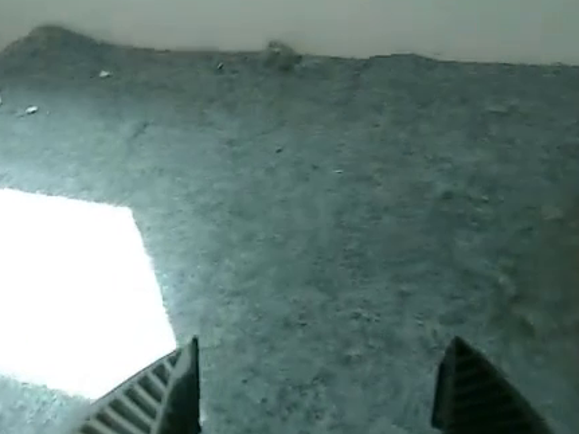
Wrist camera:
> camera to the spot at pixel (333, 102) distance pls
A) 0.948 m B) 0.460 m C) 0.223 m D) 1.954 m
B)
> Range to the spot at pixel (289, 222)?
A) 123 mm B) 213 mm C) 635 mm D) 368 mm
D)
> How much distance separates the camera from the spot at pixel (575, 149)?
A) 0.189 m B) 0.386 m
B)
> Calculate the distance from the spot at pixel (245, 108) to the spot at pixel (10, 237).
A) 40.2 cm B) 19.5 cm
B)
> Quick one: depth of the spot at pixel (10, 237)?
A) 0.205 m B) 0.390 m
B)
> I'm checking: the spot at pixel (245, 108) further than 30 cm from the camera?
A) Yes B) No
A)
